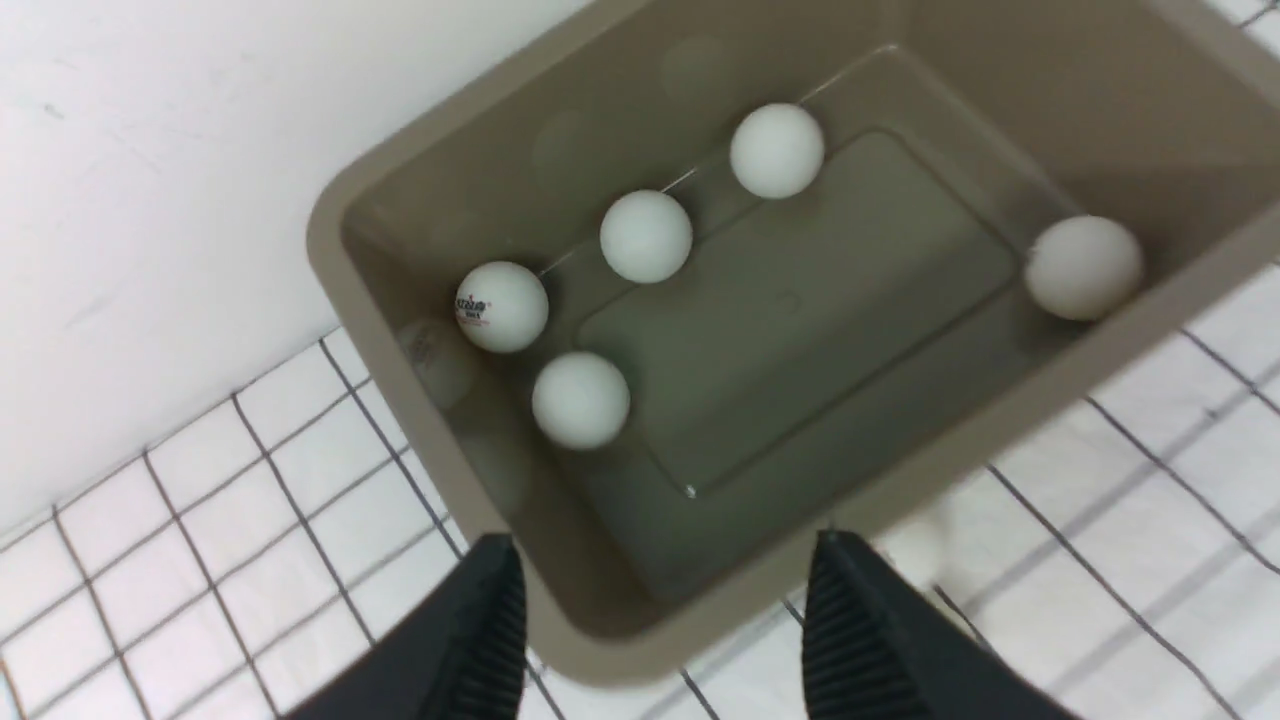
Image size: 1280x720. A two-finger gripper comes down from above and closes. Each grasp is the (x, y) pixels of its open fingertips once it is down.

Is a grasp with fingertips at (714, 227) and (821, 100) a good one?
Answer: Yes

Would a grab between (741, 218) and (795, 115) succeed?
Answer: Yes

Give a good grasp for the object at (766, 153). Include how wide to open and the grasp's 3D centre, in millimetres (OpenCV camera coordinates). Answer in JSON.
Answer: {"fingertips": [[742, 242], [810, 98]], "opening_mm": 78, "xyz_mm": [59, -90, 401]}

